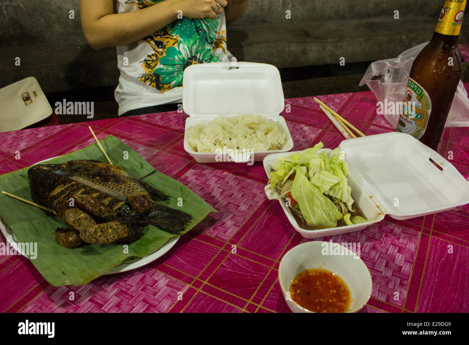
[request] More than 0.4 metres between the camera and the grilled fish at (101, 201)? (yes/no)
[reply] Yes
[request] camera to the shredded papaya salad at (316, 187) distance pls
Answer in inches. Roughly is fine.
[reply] About 26 inches
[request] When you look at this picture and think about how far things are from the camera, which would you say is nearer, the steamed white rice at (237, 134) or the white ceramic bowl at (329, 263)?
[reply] The white ceramic bowl
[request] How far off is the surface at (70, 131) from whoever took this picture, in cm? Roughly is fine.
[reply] About 90 centimetres
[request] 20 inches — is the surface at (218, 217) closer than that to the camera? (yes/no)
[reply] No
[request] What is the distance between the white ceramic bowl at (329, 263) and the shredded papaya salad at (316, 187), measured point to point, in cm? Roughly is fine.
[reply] About 12 centimetres
